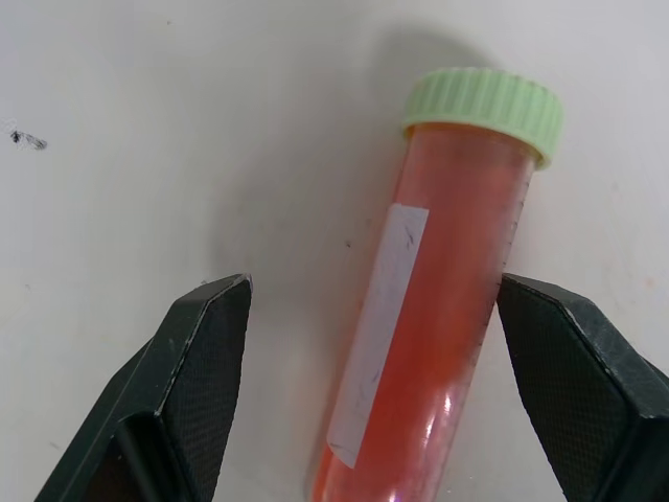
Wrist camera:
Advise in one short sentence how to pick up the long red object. Close the jaws gently around the middle of its body and lift it steadily.
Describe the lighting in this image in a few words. Fairly even, with soft shadows.
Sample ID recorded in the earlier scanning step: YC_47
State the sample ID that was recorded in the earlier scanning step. The recorded sample ID was YC_47.
What's the camera's distance to the spot at pixel <450, 166>? approximately 90 millimetres
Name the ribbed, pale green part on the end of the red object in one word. Cap
Work out how far the spot at pixel <486, 214> is from the loose red tube near <422, 315>. approximately 26 millimetres
Please estimate how far the spot at pixel <182, 377> lies from the spot at pixel <479, 96>. approximately 79 millimetres
